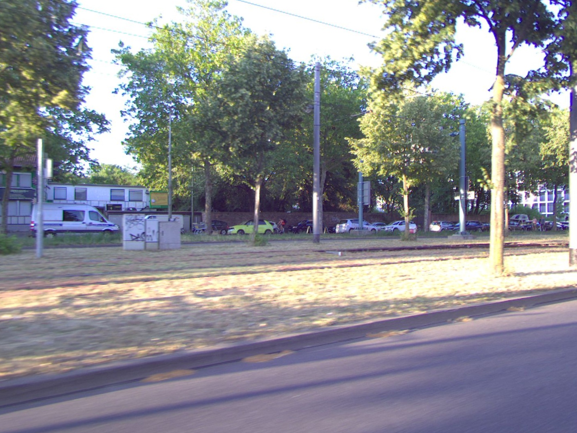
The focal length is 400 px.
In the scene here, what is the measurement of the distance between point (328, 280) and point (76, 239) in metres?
17.9

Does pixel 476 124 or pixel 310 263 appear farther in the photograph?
pixel 476 124

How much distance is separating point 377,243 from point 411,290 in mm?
11541

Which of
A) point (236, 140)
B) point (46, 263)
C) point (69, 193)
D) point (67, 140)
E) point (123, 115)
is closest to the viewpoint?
point (46, 263)

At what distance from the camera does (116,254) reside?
503 inches

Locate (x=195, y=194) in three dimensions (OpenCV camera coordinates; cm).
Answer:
(-1016, -227, 4343)

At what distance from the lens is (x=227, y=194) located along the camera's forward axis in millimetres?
56455

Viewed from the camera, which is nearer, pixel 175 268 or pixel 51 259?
pixel 175 268

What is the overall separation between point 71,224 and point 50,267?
20400 millimetres

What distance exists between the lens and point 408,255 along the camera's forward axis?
42.9 ft

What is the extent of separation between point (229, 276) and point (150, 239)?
8487 millimetres

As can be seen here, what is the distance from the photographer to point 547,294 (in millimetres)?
7221

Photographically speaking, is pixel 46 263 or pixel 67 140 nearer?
pixel 46 263

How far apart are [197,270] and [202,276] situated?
883mm

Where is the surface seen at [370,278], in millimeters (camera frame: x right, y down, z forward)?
(1717, 1259, 8572)

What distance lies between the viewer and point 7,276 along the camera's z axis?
318 inches

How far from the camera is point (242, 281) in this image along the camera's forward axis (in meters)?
7.93

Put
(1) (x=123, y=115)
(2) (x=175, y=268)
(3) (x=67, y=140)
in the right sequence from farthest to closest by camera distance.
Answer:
1. (1) (x=123, y=115)
2. (3) (x=67, y=140)
3. (2) (x=175, y=268)

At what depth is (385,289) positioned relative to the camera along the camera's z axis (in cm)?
712

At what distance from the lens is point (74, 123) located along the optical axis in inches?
967

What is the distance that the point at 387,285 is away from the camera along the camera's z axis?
7.45 metres

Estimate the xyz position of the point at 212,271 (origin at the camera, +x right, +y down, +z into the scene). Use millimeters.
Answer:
(-1704, 1185, 8964)

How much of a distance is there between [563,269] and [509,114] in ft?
12.1
